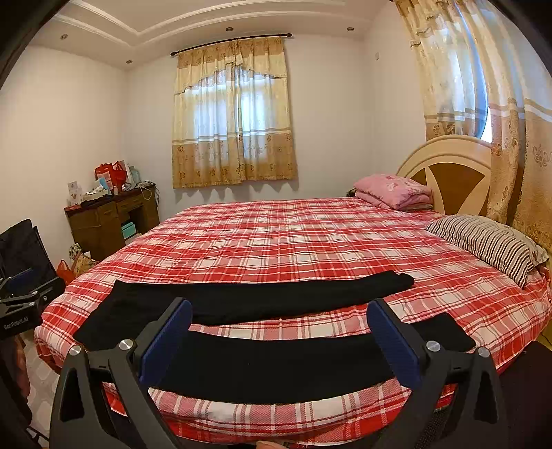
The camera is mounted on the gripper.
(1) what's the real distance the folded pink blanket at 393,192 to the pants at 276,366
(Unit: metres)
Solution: 1.24 m
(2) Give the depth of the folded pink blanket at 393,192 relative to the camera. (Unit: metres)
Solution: 1.16 m
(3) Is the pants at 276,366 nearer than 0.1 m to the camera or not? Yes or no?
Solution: no
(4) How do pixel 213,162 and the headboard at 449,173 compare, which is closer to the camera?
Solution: the headboard at 449,173
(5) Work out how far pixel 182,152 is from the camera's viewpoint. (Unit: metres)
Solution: 2.17 m
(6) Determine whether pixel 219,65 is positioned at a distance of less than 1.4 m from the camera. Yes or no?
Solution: no
